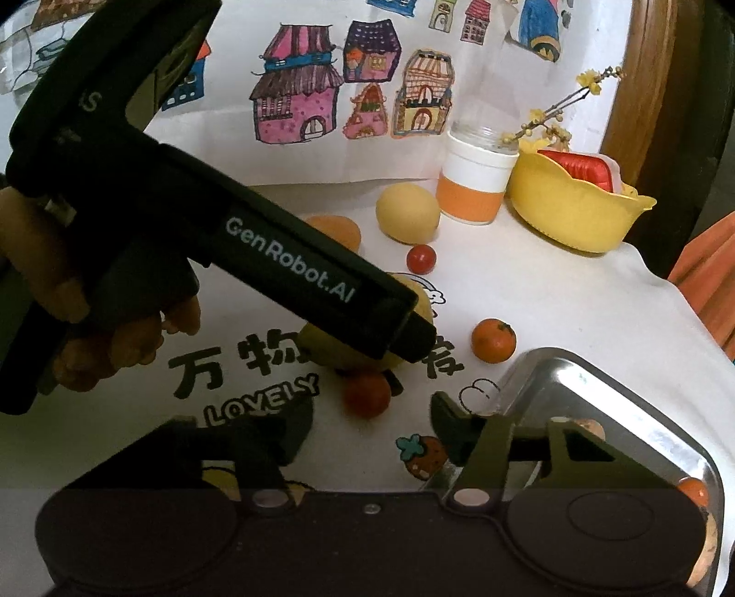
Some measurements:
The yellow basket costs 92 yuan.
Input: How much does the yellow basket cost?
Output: The yellow basket costs 92 yuan.
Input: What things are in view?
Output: In view are small red tomatoes, yellow round fruits, a metal tray, a white and orange jar, a yellow basket, house drawings and a black gripper device held by a hand.
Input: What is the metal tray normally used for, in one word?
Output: Holding
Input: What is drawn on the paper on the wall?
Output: The paper on the wall has colorful drawings of houses on it.
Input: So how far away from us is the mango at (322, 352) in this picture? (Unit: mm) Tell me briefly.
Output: 174mm, roughly.
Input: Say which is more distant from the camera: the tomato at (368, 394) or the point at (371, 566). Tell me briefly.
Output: The tomato at (368, 394) lies farther out.
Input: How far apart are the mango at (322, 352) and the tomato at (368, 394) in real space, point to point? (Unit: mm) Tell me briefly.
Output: approx 32mm
